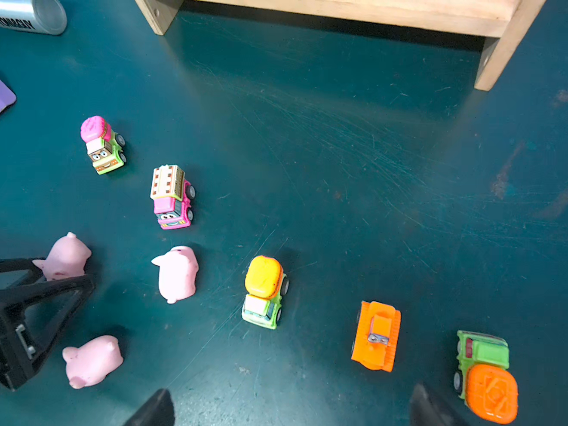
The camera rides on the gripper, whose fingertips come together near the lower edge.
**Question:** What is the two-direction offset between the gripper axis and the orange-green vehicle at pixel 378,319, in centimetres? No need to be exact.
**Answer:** Right 7 centimetres, down 5 centimetres.

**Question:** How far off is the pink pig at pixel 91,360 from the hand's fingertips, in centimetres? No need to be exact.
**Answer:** Around 21 centimetres.

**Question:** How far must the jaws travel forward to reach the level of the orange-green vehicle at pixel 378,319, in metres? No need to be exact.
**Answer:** Around 0.09 metres.

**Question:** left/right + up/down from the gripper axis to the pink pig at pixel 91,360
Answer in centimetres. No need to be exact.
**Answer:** Left 15 centimetres, down 10 centimetres.

